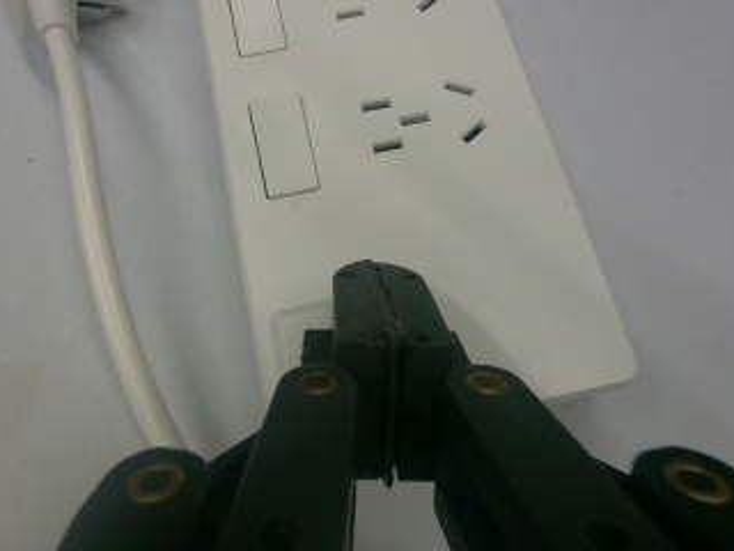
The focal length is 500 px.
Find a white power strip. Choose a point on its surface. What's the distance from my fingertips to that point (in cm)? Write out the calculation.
Where the fingertips would meet: at (368, 304), depth ≈ 11.2 cm
White power strip: at (393, 166), depth ≈ 12.7 cm
Forward = object depth − fingertip depth = 12.7 − 11.2 = 1.5 cm
Right of the fingertips ≈ 0.7 cm
Down from the fingertips ≈ -3.4 cm
Distance = √(forward² + right² + down²) = √(1.5² + 0.7² + (-3.4)²) = 3.8 cm
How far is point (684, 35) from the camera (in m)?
0.167
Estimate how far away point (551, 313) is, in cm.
11.5
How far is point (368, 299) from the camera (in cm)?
8.7
